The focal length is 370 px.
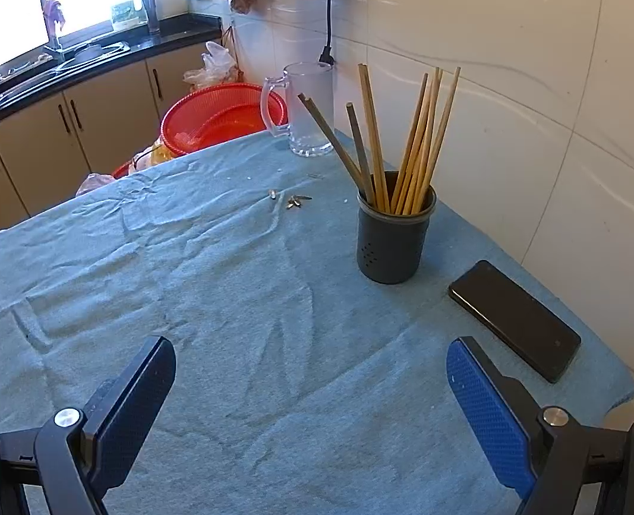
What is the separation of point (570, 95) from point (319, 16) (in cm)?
60.9

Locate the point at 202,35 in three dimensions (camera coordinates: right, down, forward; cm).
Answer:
(-47.6, -91.8, 125.9)

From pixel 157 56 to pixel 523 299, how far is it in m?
1.496

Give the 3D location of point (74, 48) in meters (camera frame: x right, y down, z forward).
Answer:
(-1.218, -1.032, 1.305)

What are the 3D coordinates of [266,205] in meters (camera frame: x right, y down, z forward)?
(-0.072, -0.074, 0.515)

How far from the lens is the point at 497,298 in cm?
37.4

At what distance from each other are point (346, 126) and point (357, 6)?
0.304 metres

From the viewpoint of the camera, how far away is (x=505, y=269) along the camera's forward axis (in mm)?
414

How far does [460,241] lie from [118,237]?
47.6 cm

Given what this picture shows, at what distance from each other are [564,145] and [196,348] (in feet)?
1.726

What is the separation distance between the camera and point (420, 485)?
25.0 cm

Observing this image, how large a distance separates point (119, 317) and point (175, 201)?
22.3 centimetres

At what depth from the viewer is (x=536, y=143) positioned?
1.450 ft

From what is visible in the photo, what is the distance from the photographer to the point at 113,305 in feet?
1.272

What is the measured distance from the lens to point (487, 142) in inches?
20.55

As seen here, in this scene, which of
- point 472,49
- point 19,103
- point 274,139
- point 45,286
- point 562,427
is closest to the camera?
point 562,427

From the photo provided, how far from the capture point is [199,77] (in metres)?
1.197

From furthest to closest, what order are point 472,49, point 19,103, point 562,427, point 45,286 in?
1. point 19,103
2. point 472,49
3. point 45,286
4. point 562,427

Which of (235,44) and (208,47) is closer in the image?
(208,47)

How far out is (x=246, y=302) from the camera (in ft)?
1.296

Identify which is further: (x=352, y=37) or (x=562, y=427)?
(x=352, y=37)

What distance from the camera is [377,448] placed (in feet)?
0.910

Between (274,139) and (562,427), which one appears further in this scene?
(274,139)
